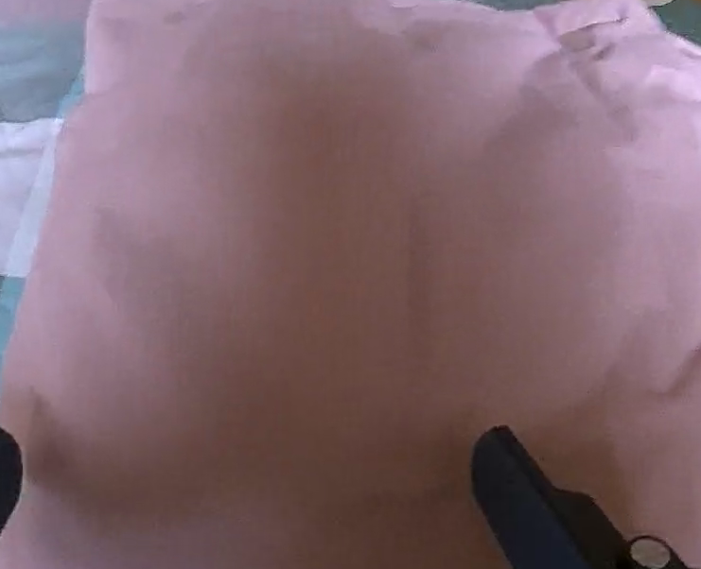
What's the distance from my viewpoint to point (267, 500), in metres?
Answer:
around 0.116 m
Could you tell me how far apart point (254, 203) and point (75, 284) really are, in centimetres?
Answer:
around 5.0 cm
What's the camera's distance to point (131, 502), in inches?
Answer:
around 4.3 in
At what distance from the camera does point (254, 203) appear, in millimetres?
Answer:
around 148 mm
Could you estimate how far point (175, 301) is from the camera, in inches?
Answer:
around 5.2 in
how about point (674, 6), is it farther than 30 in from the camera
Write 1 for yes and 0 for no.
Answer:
1
